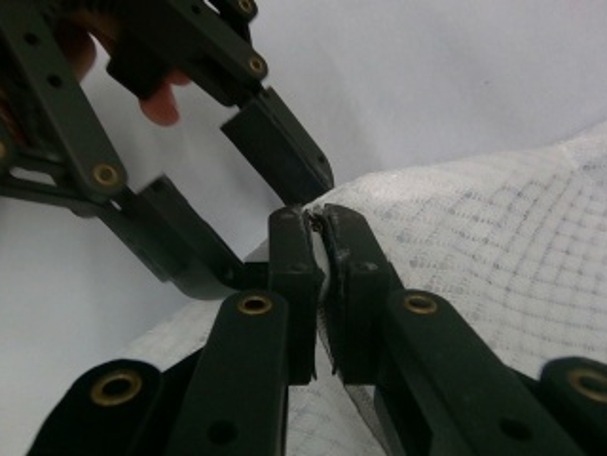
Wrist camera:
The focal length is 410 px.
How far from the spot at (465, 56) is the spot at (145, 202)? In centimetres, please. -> Around 16.3 cm.
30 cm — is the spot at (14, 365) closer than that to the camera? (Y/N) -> Y.
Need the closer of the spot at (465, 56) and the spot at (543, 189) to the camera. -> The spot at (543, 189).
